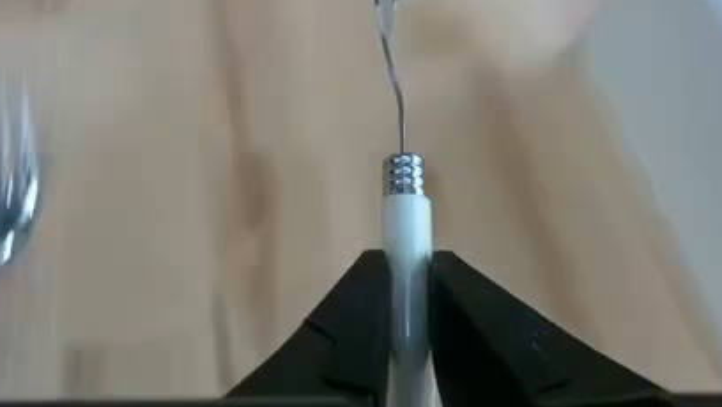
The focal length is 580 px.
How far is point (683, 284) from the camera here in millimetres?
229

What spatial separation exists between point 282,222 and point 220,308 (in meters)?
0.037

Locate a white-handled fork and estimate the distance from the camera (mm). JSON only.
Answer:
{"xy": [404, 176], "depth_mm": 106}

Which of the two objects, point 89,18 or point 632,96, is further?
point 632,96

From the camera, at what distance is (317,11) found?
0.828 ft

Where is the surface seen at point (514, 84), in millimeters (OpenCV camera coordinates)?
(70, -55, 261)

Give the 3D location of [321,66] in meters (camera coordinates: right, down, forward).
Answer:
(-0.017, -0.057, 0.238)

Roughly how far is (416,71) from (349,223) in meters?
0.083

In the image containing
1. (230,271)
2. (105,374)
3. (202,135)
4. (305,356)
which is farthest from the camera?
(202,135)

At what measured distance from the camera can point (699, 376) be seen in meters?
0.215

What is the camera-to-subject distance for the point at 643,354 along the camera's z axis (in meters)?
0.213

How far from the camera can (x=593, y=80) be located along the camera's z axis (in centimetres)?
26.8

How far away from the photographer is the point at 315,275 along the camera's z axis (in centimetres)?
19.6

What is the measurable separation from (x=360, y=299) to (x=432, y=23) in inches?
8.29

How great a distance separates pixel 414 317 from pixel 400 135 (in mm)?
143

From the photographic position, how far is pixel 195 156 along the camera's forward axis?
20.6 cm

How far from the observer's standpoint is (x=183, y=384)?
0.561 feet

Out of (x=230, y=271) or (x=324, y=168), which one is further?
(x=324, y=168)
